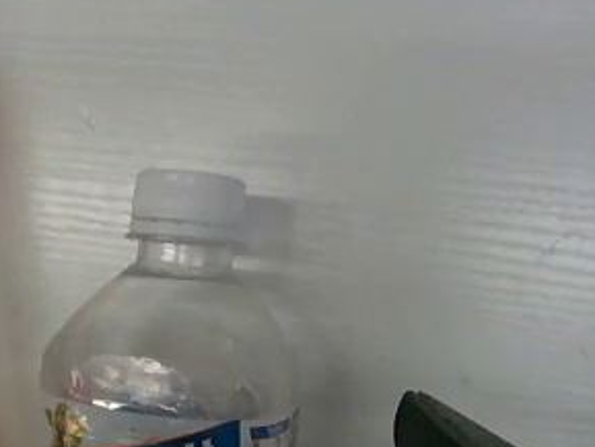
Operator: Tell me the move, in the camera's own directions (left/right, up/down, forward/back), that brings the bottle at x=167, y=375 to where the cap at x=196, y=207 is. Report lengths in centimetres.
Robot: 0.7 to the right / 4.1 up / 1.1 forward
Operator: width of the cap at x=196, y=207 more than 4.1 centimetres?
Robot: nope
